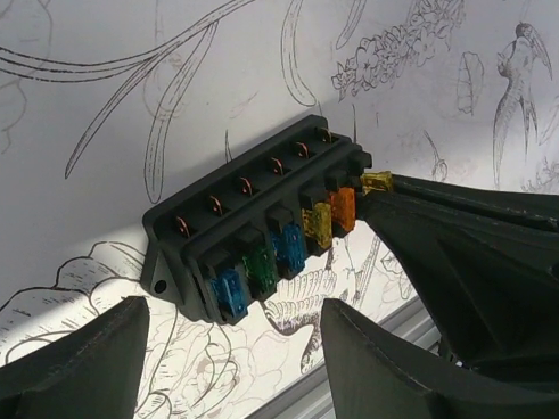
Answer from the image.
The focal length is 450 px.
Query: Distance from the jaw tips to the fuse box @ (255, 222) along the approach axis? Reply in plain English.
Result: 29 millimetres from the fingertips.
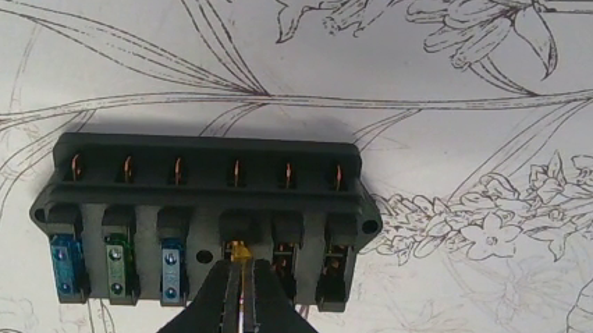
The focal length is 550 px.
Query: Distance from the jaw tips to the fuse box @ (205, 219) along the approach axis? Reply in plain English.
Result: 17 millimetres from the fingertips.
